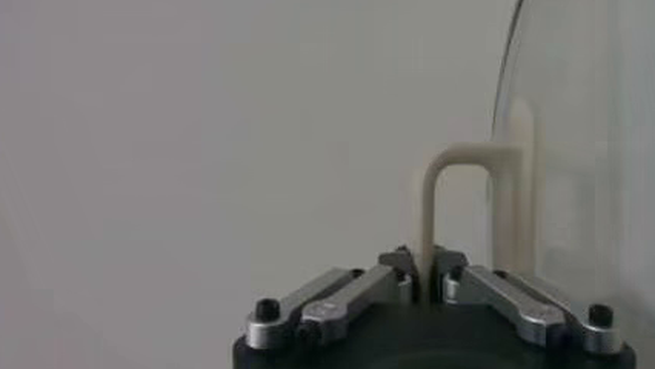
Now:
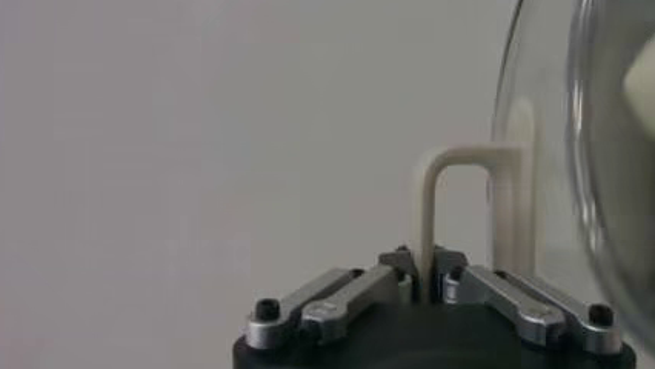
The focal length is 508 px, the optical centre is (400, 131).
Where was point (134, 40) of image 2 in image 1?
out of view
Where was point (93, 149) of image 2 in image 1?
out of view
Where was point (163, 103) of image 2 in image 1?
out of view
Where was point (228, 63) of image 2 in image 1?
out of view
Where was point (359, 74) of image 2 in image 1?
out of view
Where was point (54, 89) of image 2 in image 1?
out of view
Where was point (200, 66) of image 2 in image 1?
out of view
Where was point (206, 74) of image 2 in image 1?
out of view
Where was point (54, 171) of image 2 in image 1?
out of view
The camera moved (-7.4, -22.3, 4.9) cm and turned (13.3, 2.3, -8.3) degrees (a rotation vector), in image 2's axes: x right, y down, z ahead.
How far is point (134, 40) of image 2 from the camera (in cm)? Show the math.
Same point in image 1: out of view, so can't triangulate
Depth ≈ 56.4 cm
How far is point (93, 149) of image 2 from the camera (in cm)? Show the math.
Same point in image 1: out of view, so can't triangulate
Depth ≈ 56.1 cm
